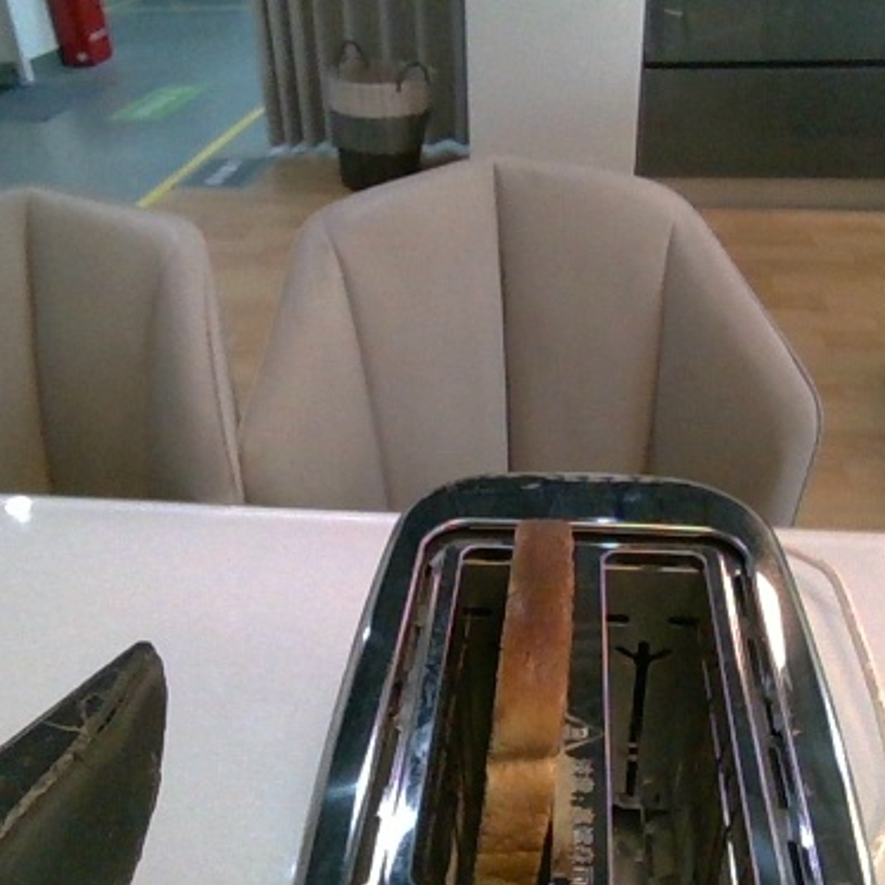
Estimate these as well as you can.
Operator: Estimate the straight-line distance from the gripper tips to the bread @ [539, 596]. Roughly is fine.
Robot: 18 centimetres.
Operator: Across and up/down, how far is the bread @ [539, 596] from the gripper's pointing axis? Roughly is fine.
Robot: Right 1 centimetre, down 10 centimetres.
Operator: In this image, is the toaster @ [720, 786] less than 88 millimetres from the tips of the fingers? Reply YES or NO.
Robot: NO.
